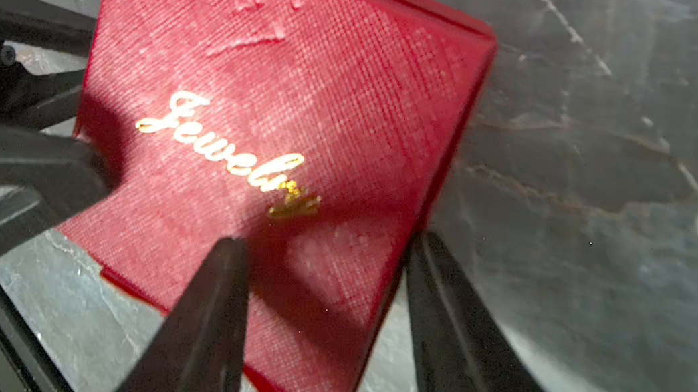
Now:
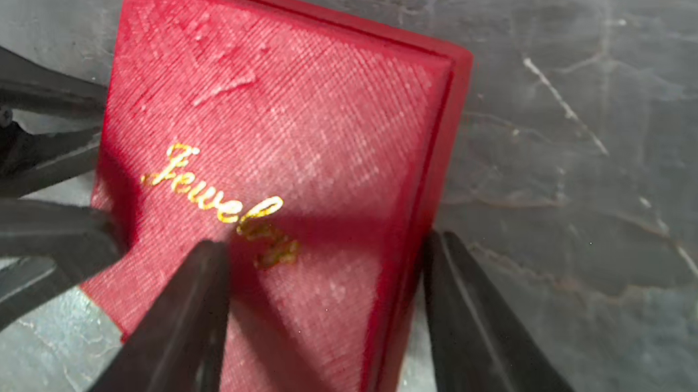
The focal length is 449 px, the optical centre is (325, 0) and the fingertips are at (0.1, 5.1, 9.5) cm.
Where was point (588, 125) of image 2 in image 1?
[593, 48]
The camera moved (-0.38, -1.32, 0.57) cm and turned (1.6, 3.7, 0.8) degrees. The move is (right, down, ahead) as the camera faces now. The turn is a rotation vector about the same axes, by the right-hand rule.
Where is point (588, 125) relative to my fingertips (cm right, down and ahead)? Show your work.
Match in image 1: (593, 48)
Lens distortion: small, but non-square pixels can throw off triangulation
Depth by eye ≈ 9.7 cm
Right of the camera ≈ 5.7 cm
Down from the camera ≈ 2.5 cm
Offset = (right, down, depth) - fingertips = (5.7, 2.5, 9.7) - (0.1, 5.1, 9.5) = (5.6, -2.6, 0.2) cm
If I closed now, would that point be between the fingertips? no
